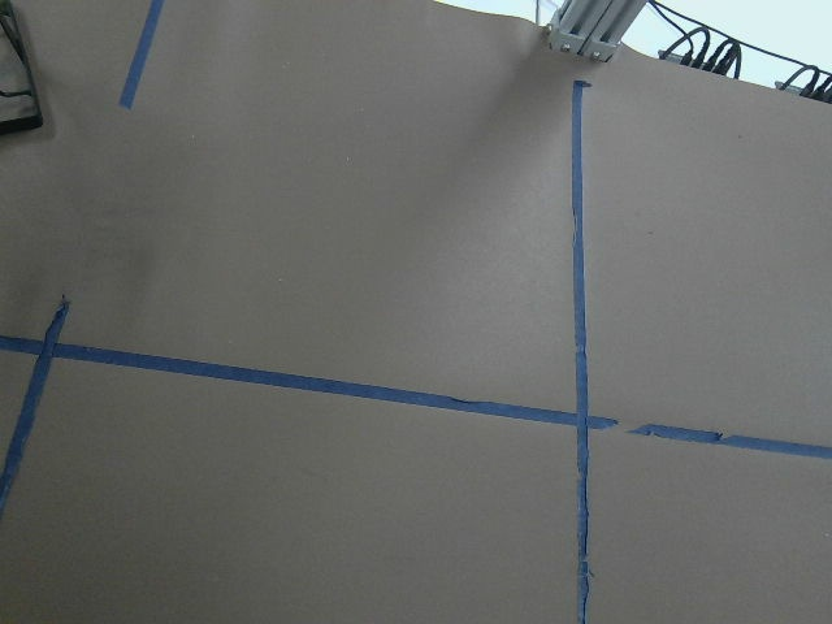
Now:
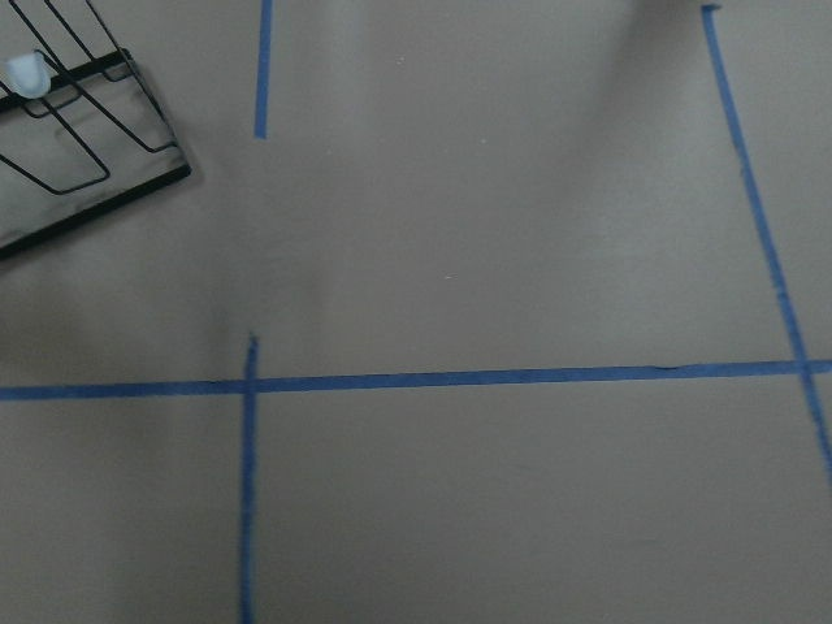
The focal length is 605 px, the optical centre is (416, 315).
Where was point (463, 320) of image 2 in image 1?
[283, 323]
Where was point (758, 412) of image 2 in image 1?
[536, 456]
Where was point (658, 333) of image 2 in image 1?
[463, 368]
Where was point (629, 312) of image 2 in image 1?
[442, 344]
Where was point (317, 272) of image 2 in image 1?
[148, 249]
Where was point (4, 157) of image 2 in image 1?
out of view
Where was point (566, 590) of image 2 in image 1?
[318, 597]
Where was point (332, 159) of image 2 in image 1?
[191, 143]
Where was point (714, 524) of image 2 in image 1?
[472, 553]
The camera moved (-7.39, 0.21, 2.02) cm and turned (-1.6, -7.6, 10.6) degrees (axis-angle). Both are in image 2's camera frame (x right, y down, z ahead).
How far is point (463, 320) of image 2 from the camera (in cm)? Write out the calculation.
Same point in image 1: (283, 323)
Lens distortion: small
Corrected for the turn = (283, 323) rotated by (1.6, 7.6, -10.6) degrees = (367, 323)
Disparity in x = 367 - 463 = -96 px
Pixels from centre = 367 - 416 = -49 px
Depth = (focal length · move right - pixels from centre · move ahead) / disparity = (605 · (-7.39) - (-49) · 2.02) / (-96) = (-4470.95 - (-98.98)) / (-96) = -4371.97 / (-96) = 45.5 cm
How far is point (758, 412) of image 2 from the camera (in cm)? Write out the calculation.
Same point in image 1: (536, 456)
Lens distortion: small
Corrected for the turn = (536, 456) rotated by (1.6, 7.6, -10.6) degrees = (644, 411)
Disparity in x = 644 - 758 = -114 px
Pixels from centre = 644 - 416 = 228 px
Depth = (focal length · move right - pixels from centre · move ahead) / disparity = (605 · (-7.39) - 228 · 2.02) / (-114) = (-4470.95 - 460.56) / (-114) = -4931.51 / (-114) = 43.3 cm
